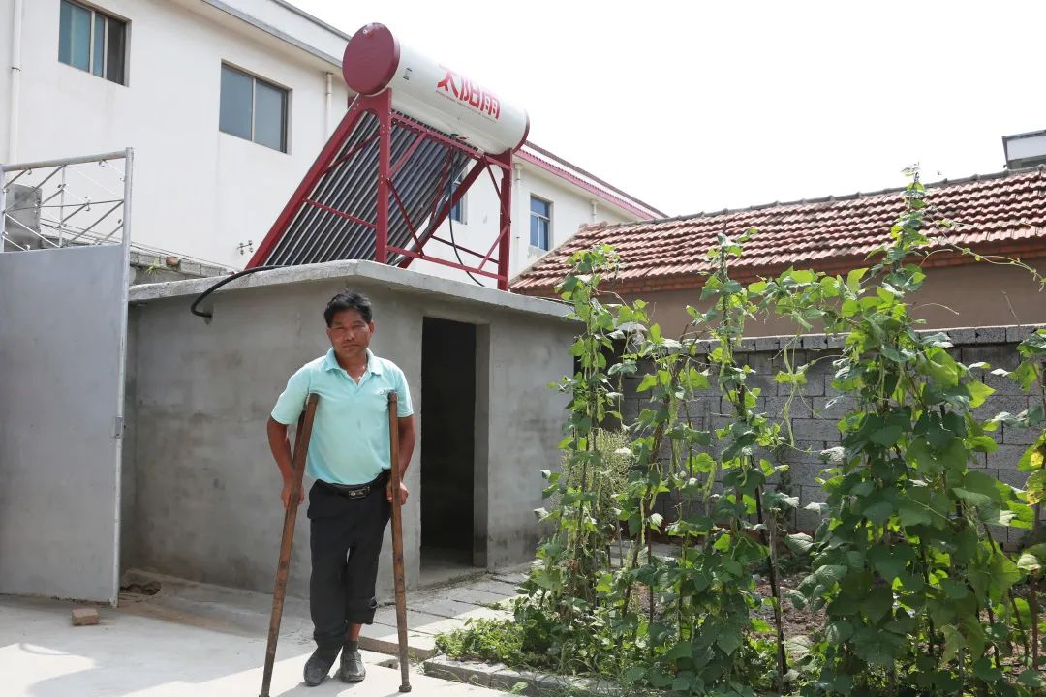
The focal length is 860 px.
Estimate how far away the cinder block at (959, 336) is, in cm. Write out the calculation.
Edge pixels: (944, 331), (976, 330)
Physical size ≈ 24.0 cm
Size in pixels = √((976 − 944)² + (331 − 330)²) = 32 px
Depth = focal length × physical size ÷ size in pixels = 860 × 24.0 ÷ 32 = 645.0 cm
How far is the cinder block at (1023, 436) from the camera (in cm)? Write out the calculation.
Edge pixels: (999, 434), (1040, 433)
Physical size ≈ 30.4 cm
Size in pixels = √((1040 − 999)² + (434 − 433)²) = 41 px
Depth = focal length × physical size ÷ size in pixels = 860 × 30.4 ÷ 41 = 637.7 cm
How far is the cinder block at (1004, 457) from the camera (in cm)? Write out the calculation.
Edge pixels: (986, 466), (1027, 447)
Physical size ≈ 34.3 cm
Size in pixels = √((1027 − 986)² + (466 − 447)²) = 45 px
Depth = focal length × physical size ÷ size in pixels = 860 × 34.3 ÷ 45 = 655.5 cm
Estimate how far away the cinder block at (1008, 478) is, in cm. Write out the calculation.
Edge pixels: (985, 469), (1025, 482)
Physical size ≈ 31.3 cm
Size in pixels = √((1025 − 985)² + (482 − 469)²) = 42 px
Depth = focal length × physical size ÷ size in pixels = 860 × 31.3 ÷ 42 = 640.9 cm
